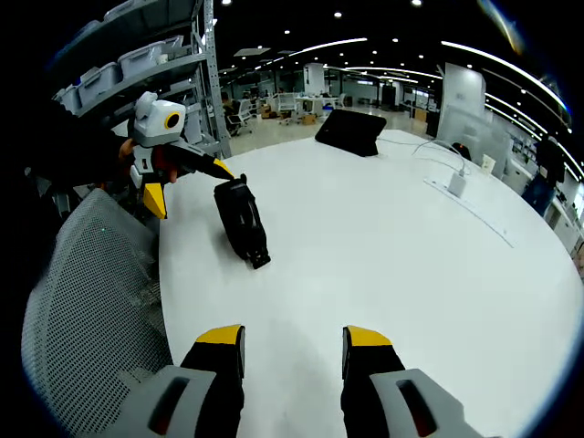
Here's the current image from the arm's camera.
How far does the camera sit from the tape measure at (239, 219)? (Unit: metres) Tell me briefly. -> It's roughly 0.22 m from the lens.
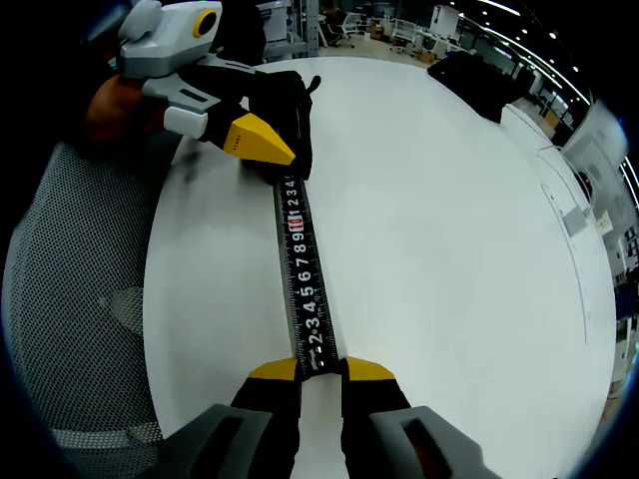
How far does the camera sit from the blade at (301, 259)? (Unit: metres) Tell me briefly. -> It's roughly 0.13 m from the lens.
